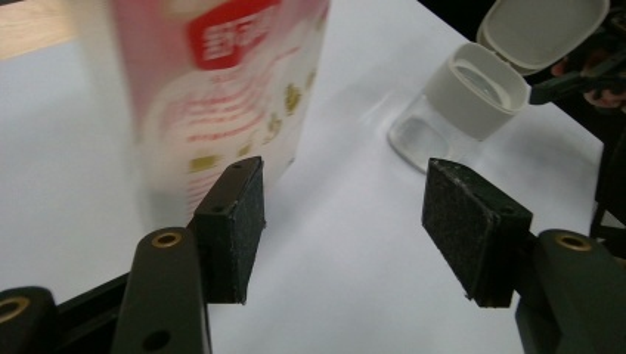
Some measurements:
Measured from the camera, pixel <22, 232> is 19 cm away.
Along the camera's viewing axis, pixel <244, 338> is 20 cm out.
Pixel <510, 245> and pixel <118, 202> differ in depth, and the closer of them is pixel <510, 245>.
